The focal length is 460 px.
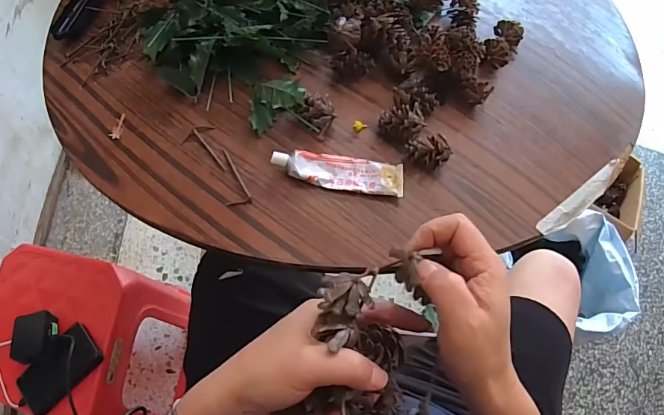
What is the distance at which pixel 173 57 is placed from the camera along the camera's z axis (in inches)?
18.35

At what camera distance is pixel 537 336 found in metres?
0.548

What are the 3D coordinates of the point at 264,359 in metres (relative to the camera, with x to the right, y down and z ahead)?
(-0.044, 0.098, 0.286)

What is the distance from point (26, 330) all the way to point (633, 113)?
0.898m

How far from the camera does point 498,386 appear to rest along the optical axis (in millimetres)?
292

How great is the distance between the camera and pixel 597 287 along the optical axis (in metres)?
0.891

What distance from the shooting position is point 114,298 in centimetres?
63.4

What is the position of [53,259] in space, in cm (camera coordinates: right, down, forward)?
(-46.0, 6.5, 65.8)

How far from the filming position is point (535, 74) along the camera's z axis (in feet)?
1.684

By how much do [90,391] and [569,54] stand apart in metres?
0.835

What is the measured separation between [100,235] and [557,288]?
112.5cm

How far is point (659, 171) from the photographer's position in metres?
1.321

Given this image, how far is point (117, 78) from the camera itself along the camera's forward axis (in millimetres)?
495

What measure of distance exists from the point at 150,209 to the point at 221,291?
201 millimetres

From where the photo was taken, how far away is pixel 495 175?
0.448 meters

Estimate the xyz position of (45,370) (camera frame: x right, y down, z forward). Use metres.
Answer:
(-0.425, 0.218, 0.548)

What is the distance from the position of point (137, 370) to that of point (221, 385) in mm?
874
